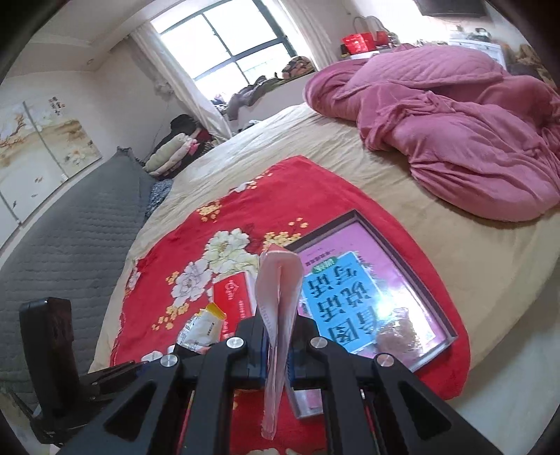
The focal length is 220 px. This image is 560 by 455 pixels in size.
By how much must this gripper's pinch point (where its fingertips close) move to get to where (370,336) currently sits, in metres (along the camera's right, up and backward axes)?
(0.129, -0.092, -0.134)

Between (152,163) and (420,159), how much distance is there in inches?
82.46

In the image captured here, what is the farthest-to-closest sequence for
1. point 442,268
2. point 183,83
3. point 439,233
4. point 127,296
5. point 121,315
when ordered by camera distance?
point 183,83 → point 127,296 → point 121,315 → point 439,233 → point 442,268

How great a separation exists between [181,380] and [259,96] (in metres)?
3.080

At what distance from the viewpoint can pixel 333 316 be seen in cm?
31.2

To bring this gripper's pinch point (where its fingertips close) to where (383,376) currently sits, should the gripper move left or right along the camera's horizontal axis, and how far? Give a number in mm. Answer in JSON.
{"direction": "right", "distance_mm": 35}

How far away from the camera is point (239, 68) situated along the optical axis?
2504 millimetres

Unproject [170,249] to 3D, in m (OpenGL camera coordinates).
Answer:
(-0.400, -0.017, -0.734)

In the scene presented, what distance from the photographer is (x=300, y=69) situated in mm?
2193

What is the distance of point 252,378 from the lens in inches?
2.57

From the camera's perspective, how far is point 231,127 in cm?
247.3

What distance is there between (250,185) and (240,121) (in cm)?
233.6

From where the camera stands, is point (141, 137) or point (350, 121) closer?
point (350, 121)

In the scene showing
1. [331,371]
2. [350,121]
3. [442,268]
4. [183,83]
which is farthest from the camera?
[183,83]

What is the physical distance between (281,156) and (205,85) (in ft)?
9.804

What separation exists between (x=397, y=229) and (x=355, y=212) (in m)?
0.093

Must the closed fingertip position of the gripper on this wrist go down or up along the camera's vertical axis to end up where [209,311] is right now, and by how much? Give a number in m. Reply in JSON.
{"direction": "down", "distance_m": 0.020}

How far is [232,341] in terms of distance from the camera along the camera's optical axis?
0.259 feet

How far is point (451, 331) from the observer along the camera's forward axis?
0.184 m

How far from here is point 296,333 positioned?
8.7 centimetres

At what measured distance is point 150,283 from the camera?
0.661 metres

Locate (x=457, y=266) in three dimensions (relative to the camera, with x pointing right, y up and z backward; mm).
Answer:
(288, -34, -254)

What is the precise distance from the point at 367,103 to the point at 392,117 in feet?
0.669

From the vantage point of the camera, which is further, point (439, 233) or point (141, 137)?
point (141, 137)

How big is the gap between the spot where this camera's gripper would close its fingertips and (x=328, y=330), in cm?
21.0

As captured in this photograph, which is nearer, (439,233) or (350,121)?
(439,233)

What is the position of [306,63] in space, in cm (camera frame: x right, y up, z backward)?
(38.9, 250.5, -215.8)
